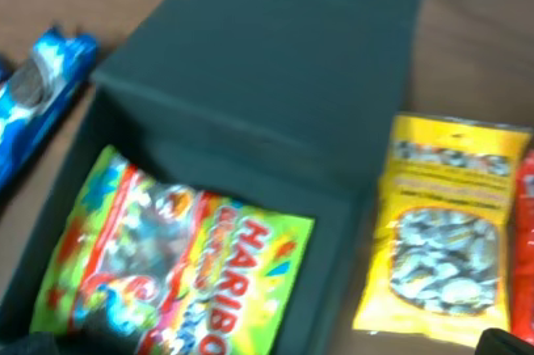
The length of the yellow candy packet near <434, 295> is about 16.6 cm.
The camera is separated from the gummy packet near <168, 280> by 30.6 cm.
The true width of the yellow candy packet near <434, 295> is 9.5 cm.
